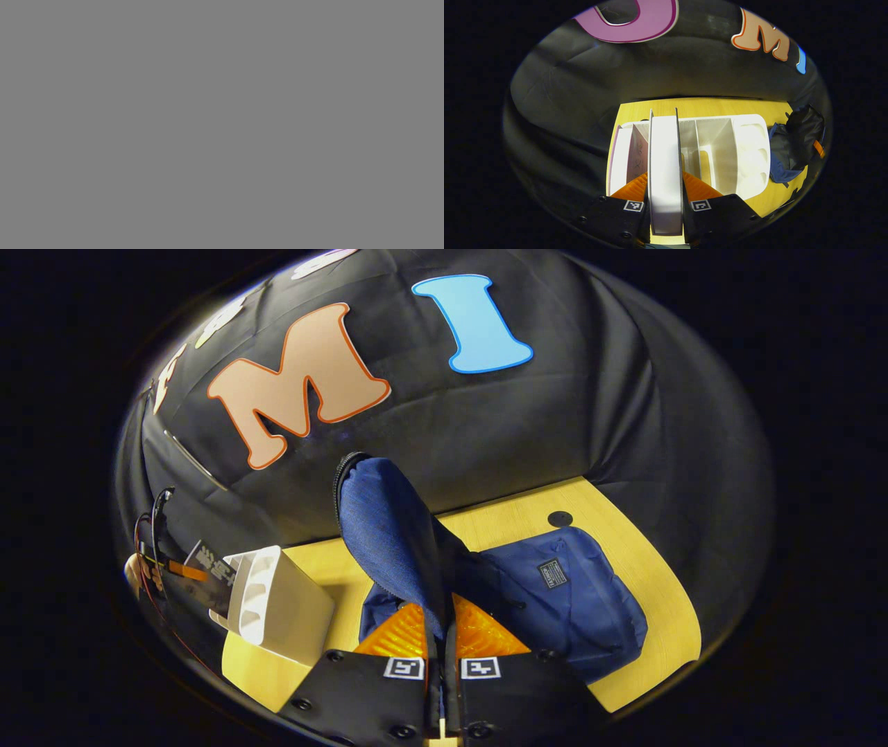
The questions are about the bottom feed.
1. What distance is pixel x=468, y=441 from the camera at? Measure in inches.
16.4in.
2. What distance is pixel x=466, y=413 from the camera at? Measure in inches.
14.9in.
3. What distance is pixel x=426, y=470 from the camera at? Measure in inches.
17.8in.
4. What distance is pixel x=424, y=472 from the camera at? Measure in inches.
17.8in.
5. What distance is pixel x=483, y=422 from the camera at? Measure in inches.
15.5in.
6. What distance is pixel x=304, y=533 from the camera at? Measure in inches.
21.6in.
